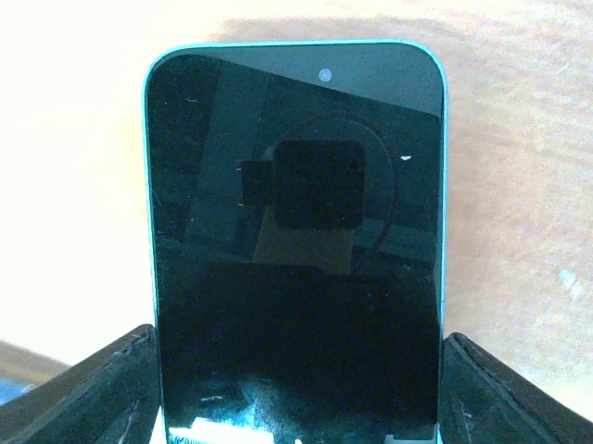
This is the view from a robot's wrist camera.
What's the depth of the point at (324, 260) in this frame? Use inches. That's 3.4in.
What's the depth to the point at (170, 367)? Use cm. Somewhere near 8.9cm.
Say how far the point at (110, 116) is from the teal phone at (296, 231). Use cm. It comes to 6.5cm.
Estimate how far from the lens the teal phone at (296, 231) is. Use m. It's 0.086m away.
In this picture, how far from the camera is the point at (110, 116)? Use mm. Maybe 103mm.
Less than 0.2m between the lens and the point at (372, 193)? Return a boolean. true
